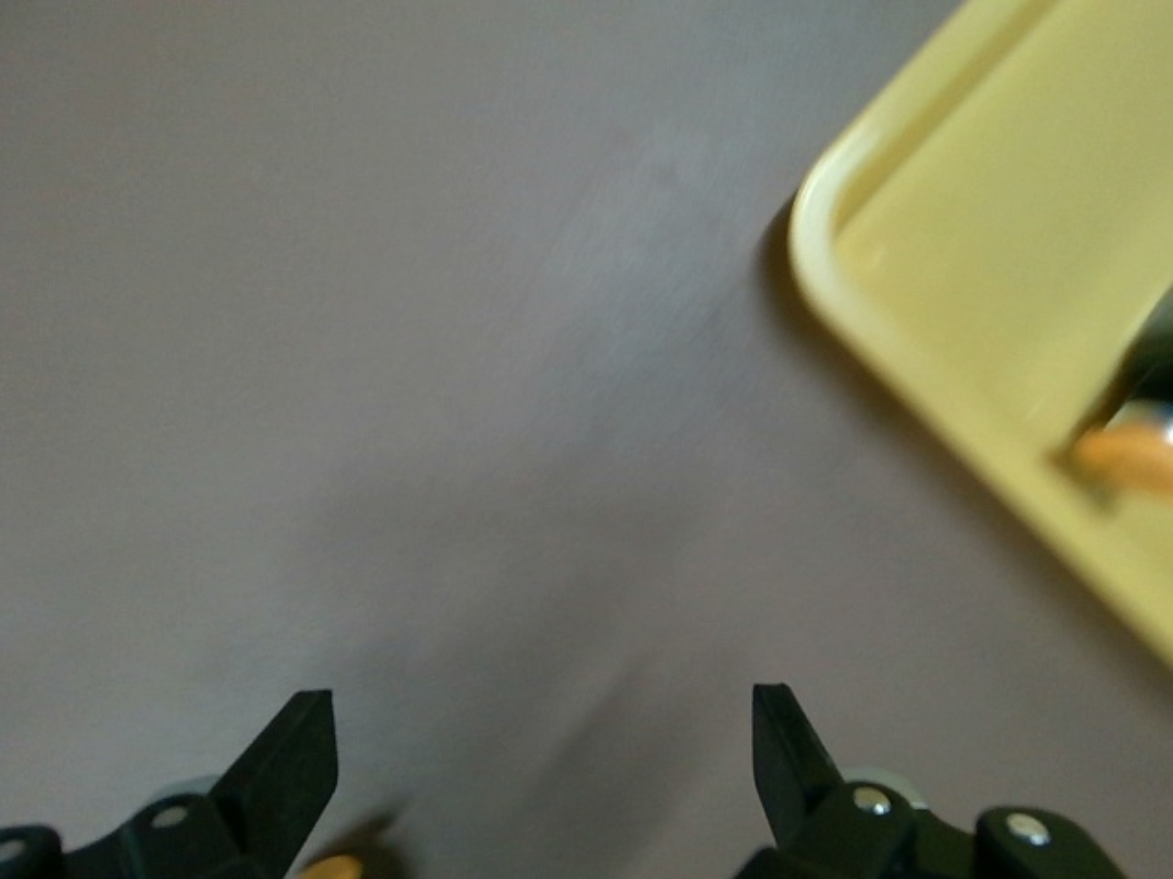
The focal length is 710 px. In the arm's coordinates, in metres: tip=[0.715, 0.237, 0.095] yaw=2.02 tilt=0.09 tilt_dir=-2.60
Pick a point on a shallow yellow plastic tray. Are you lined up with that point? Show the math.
Shallow yellow plastic tray: at (983, 227)
Going straight down, the gripper lands at: (561, 596)
Offset right in the picture ≈ 0.157 m
Offset up in the picture ≈ 0.135 m
Picture right, in the arm's axes = (cos(yaw), sin(yaw)) = (cos(2.02), sin(2.02)) = (-0.434, 0.901)
Picture up, in the arm's axes = (-sin(yaw), cos(yaw)) = (-0.901, -0.434)
Move = offset right × picture right + offset up × picture up = 0.157 × (-0.434, 0.901) + 0.135 × (-0.901, -0.434) = (-0.190, 0.083) m
Target = tip + move = (0.715, 0.237) + (-0.190, 0.083) = (0.525, 0.320) m
Distance to move = √((-0.190)² + 0.083²) = 0.207 m
Lined up (within 0.02 m)? 0.207 ≥ 0.02, so no
